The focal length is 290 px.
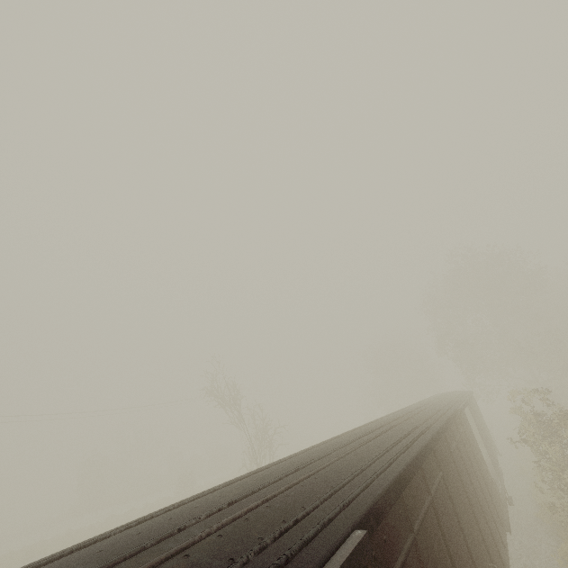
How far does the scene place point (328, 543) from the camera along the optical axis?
2.24m

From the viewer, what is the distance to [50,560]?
7.92ft

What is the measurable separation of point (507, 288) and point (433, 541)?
106 feet

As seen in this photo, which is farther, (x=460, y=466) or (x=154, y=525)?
(x=460, y=466)

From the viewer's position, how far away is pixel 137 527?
2.92 metres

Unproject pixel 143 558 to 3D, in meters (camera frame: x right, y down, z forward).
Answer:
(-1.05, 2.06, 2.15)

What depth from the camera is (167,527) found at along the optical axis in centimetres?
268

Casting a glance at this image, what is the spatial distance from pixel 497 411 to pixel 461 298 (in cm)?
2879

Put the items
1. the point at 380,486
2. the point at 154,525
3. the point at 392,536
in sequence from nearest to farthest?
the point at 154,525, the point at 392,536, the point at 380,486

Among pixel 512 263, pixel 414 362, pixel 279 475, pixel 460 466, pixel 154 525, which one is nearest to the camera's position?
pixel 154 525

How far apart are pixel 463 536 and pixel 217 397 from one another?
1679 centimetres

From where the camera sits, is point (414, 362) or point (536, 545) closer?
point (536, 545)

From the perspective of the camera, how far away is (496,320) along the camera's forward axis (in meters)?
31.1

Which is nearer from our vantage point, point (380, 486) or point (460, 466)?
point (380, 486)

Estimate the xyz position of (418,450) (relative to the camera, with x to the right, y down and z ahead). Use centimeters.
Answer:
(226, 282, 485)

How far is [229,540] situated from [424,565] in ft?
8.39

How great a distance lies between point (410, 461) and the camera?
14.0 feet

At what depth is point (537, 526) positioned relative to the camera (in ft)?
38.7
